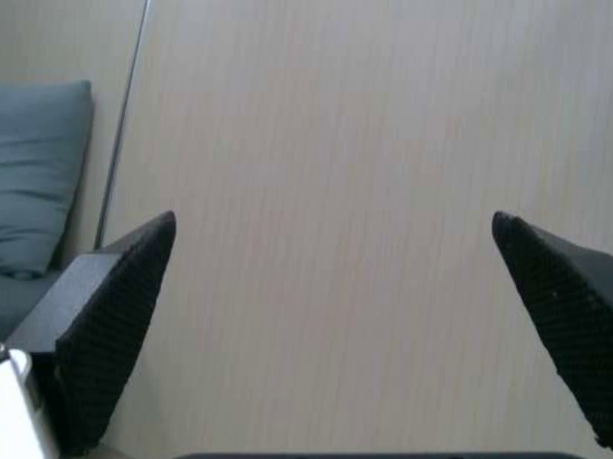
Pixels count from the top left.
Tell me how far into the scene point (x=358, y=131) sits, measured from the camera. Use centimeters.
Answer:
Approx. 74.6 centimetres
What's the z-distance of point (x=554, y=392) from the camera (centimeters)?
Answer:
Approx. 63.2 centimetres
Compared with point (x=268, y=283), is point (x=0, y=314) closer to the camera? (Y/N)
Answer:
Y
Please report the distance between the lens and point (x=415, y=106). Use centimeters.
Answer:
Approx. 71.5 centimetres
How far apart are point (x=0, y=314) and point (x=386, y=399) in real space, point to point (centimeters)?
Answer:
Approx. 69.1 centimetres
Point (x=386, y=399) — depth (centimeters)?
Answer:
Approx. 71.3 centimetres
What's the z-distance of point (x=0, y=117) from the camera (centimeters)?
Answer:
Approx. 83.5 centimetres
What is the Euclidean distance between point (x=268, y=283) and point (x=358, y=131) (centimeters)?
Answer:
Approx. 31.1 centimetres
